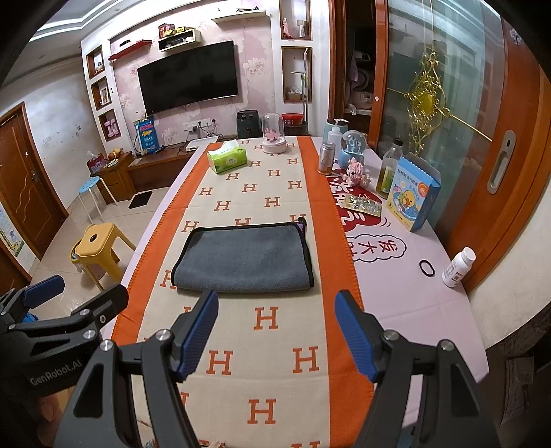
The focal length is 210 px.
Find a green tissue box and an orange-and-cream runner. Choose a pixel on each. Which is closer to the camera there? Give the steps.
Green tissue box: pixel (230, 156), depth ≈ 73.9 cm
Orange-and-cream runner: pixel (276, 378), depth ≈ 29.1 cm
Comparison: 29.1 < 73.9
Closer: orange-and-cream runner
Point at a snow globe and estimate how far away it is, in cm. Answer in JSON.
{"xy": [274, 143], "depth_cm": 83.0}
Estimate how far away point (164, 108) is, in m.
1.77
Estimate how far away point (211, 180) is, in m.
0.73
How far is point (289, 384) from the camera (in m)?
0.28
